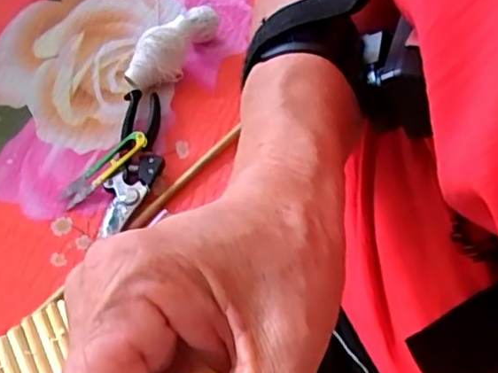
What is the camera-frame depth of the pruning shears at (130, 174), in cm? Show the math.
Opposite edges: (155, 92), (117, 233)
Actual span parallel to the image plane ≈ 17.0 cm
Span in pixels = √((155 - 117)² + (233 - 92)²) = 146 px
Focal length ≈ 620 px
Distance = focal length × actual span / span in pixels = 620 × 17.0 / 146 = 72.2 cm
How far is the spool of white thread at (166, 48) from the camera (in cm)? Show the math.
Opposite edges: (203, 5), (132, 90)
Actual span parallel to the image plane ≈ 14.1 cm
Span in pixels = √((203 - 132)² + (90 - 5)²) = 111 px
Distance = focal length × actual span / span in pixels = 620 × 14.1 / 111 = 78.8 cm
